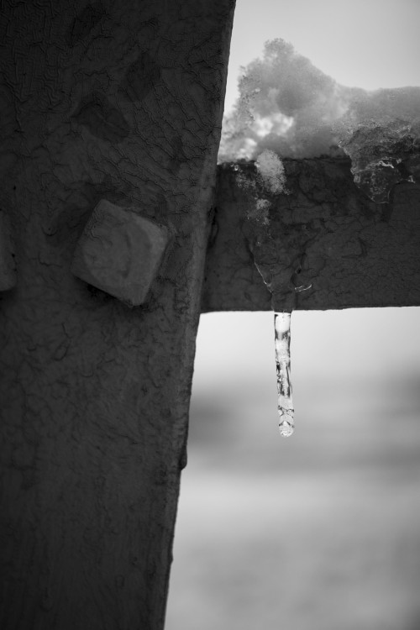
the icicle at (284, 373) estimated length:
46 mm
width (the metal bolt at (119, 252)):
33 mm
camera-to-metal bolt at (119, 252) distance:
272 mm
